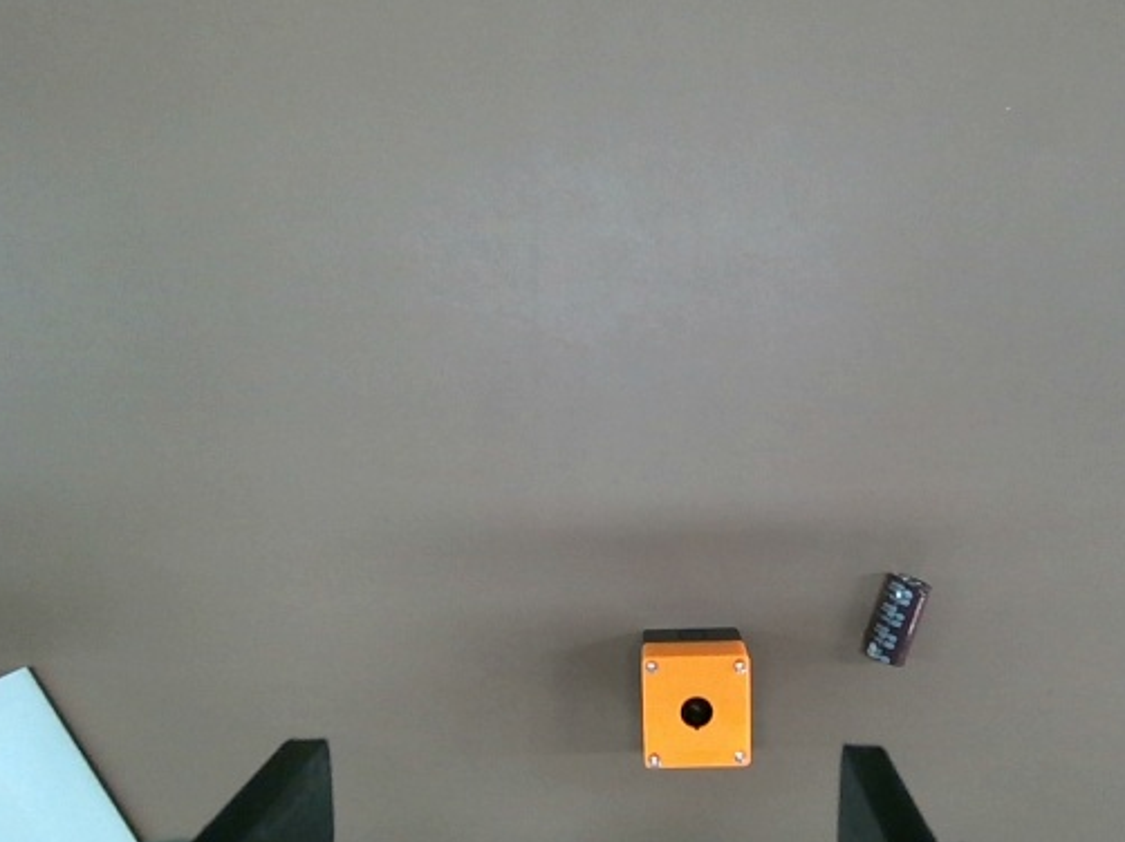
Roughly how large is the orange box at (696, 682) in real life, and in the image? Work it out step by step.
Actual span ≈ 9.3 cm
Edges: (696, 630), (696, 766)
Apparent span = 766 - 630 = 136 px
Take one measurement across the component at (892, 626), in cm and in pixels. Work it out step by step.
Actual span ≈ 6.4 cm
Edges: (881, 662), (909, 577)
Apparent span = √((909 - 881)² + (662 - 577)²) = 89 px
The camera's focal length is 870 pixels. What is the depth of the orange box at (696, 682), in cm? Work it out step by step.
Distance from the camera = focal length · actual span / apparent span = 870 · 9.3 / 136 = 59.5 cm
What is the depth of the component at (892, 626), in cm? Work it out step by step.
Distance from the camera = focal length · actual span / apparent span = 870 · 6.4 / 89 = 62.6 cm
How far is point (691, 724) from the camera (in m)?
0.59
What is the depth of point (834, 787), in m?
0.65
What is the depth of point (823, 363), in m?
0.62
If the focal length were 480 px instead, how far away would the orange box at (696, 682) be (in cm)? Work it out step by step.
Distance from the camera = focal length · actual span / apparent span = 480 · 9.3 / 136 = 32.8 cm
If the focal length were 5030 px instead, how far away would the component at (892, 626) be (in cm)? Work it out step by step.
Distance from the camera = focal length · actual span / apparent span = 5030 · 6.4 / 89 = 361.7 cm
